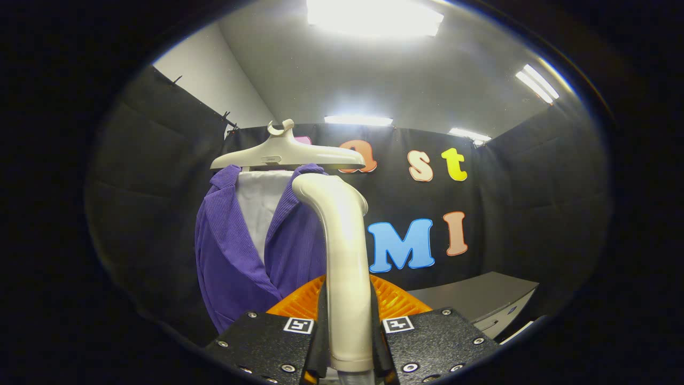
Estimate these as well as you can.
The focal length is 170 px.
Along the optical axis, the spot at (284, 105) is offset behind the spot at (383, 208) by 142.3 cm.
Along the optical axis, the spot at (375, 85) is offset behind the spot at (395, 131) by 84.4 cm.
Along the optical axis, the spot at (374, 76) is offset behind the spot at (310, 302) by 161.1 cm.
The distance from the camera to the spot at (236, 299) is 22.5 cm.
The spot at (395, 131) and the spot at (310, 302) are 115.9 cm apart.
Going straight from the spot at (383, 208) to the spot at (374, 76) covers 205.7 cm.
